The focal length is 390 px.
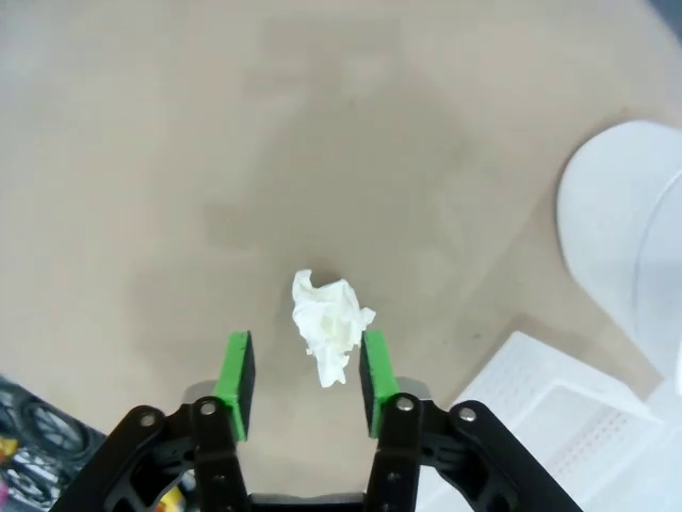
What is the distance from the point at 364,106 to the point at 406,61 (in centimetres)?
3.6

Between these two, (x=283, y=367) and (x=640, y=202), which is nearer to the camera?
(x=640, y=202)

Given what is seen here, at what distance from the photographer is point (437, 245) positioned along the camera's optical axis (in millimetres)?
251

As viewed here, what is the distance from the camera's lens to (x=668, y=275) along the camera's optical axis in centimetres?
13.5

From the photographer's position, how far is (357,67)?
200mm

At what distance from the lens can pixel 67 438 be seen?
1.755 feet

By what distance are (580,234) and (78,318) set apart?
1.243 ft

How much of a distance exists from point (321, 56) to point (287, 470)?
1.201 feet

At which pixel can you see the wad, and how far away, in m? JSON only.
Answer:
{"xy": [331, 325], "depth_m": 0.234}

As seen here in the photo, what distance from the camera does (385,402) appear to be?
4.20 inches

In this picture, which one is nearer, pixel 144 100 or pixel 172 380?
pixel 144 100

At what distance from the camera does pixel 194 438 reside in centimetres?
8.7

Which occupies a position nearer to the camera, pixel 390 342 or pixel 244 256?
pixel 244 256

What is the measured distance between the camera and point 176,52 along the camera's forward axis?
0.189m

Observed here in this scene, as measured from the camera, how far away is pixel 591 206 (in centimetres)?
19.8

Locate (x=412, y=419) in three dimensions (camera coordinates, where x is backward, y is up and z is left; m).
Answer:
(-0.097, -0.041, -0.019)

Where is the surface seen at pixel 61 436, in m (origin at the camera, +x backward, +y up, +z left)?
(-0.534, -0.314, 0.517)

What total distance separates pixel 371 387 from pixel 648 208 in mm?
164
